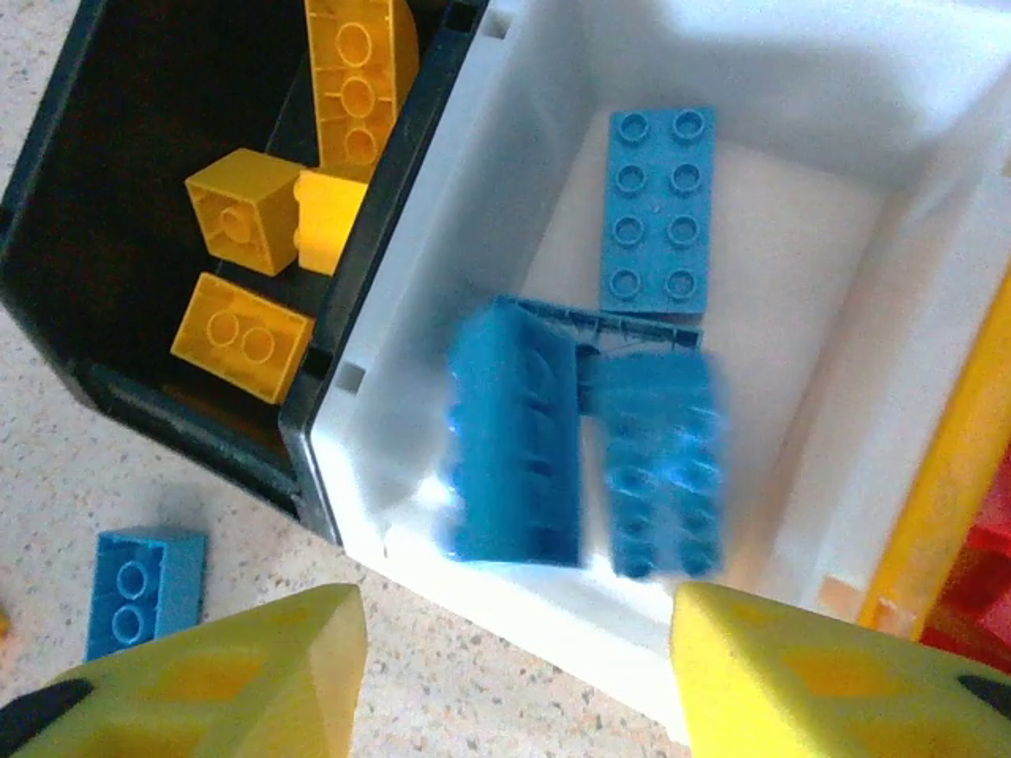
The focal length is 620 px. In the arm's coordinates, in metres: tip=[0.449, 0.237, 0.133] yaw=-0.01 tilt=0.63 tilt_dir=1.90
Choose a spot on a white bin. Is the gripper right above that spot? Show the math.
White bin: pixel (397, 476)
Spot straight below the gripper: (573, 558)
Gap right in the picture ≈ -0.051 m
Gap up in the picture ≈ 0.019 m
Picture right, in the arm's axes = (cos(yaw), sin(yaw)) = (cos(-0.01), sin(-0.01)) = (1.000, -0.010)
Picture up, in the arm's axes = (-sin(yaw), cos(yaw)) = (0.010, 1.000)
Move = gap right × picture right + gap up × picture up = -0.051 × (1.000, -0.010) + 0.019 × (0.010, 1.000) = (-0.051, 0.020) m
Target = tip + move = (0.449, 0.237) + (-0.051, 0.020) = (0.398, 0.257) m
Distance to move = √((-0.051)² + 0.020²) = 0.055 m
Lined up (within 0.02 m)? 0.055 ≥ 0.02, so no
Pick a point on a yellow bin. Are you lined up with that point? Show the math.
Yellow bin: pixel (948, 458)
Spot straight below the gripper: (573, 558)
Gap right in the picture ≈ 0.074 m
Gap up in the picture ≈ 0.023 m
Picture right, in the arm's axes = (cos(yaw), sin(yaw)) = (cos(-0.01), sin(-0.01)) = (1.000, -0.010)
Picture up, in the arm's axes = (-sin(yaw), cos(yaw)) = (0.010, 1.000)
Move = gap right × picture right + gap up × picture up = 0.074 × (1.000, -0.010) + 0.023 × (0.010, 1.000) = (0.074, 0.022) m
Target = tip + move = (0.449, 0.237) + (0.074, 0.022) = (0.523, 0.259) m
Distance to move = √(0.074² + 0.022²) = 0.077 m
Lined up (within 0.02 m)? 0.077 ≥ 0.02, so no
